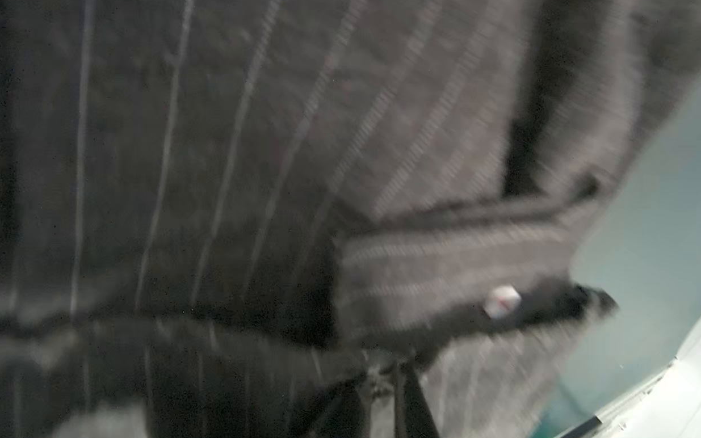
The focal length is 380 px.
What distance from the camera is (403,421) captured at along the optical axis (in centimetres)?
8.1

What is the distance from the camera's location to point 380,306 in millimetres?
96

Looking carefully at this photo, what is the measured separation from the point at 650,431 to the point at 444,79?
764 millimetres

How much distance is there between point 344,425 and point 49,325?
0.058 meters

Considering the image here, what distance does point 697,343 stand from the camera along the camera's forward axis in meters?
0.500

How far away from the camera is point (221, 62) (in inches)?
2.56

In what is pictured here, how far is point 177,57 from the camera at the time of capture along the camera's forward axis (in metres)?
0.062

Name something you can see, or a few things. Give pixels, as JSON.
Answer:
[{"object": "grey shirt", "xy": [256, 83]}]

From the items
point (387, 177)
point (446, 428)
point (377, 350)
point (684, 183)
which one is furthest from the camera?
point (684, 183)

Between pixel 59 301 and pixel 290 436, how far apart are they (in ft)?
0.191

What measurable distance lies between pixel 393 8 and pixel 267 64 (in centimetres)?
2.3

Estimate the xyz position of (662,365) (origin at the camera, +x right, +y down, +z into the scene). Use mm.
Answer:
(431, 187, 512)

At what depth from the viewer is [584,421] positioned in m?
0.447

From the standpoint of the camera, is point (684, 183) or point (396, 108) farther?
point (684, 183)

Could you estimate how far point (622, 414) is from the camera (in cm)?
53.3

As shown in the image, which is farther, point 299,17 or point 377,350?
point 377,350

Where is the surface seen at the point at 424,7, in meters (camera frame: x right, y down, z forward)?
(0.013, -0.034, 0.062)

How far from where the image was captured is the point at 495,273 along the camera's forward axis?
0.106 m
